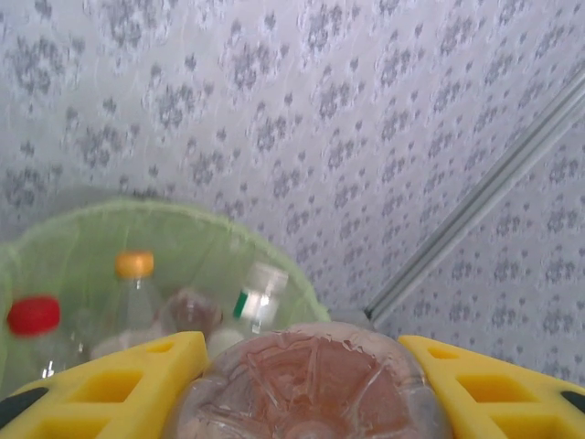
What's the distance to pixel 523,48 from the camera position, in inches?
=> It's about 19.9in away.
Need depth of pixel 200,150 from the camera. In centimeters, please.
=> Roughly 41.1cm from the viewpoint.
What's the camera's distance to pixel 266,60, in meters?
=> Estimated at 0.370m.
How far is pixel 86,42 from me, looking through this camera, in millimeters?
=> That's 297mm.
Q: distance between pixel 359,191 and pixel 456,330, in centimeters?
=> Close to 39.4cm.
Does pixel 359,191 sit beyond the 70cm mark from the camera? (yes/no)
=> No.
